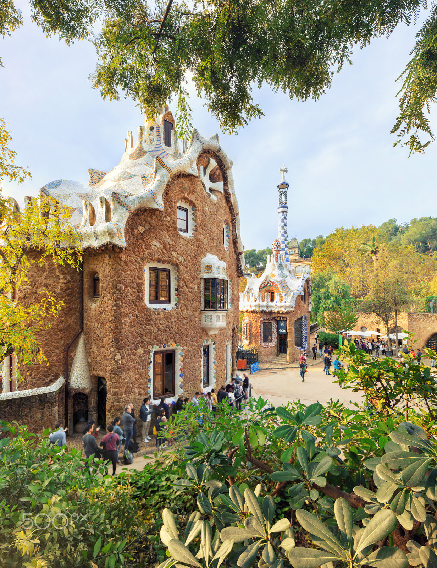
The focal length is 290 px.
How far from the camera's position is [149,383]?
8.47 meters

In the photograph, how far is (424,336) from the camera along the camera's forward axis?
73.8 feet

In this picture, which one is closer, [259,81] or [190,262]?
[259,81]

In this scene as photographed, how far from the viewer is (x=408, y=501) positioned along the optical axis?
1.13 meters

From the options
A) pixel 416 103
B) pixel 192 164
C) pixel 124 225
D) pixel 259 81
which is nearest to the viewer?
pixel 416 103

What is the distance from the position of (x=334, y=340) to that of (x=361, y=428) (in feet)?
82.6

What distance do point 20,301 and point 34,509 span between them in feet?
26.6

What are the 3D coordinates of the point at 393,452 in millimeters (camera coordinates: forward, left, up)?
(1233, -743, -713)

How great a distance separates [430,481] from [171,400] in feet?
28.3

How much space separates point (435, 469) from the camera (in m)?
1.15

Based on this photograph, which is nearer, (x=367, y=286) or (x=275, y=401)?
(x=275, y=401)

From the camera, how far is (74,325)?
880 cm

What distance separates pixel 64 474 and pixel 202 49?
4.71 metres

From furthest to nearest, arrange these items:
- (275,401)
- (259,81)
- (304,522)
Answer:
(275,401) > (259,81) > (304,522)

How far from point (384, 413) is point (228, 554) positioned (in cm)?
185

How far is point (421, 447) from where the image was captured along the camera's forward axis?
1.21 m

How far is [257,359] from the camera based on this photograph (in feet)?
62.1

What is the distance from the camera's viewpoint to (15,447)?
99.8 inches

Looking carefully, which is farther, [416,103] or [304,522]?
[416,103]

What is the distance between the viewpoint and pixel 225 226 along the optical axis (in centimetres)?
1302

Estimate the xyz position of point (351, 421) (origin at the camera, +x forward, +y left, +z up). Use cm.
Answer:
(237, -108, -112)

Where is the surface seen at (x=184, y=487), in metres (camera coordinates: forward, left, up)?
(1.66, 0.20, -1.16)

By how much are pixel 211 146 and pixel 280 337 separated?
1568 cm
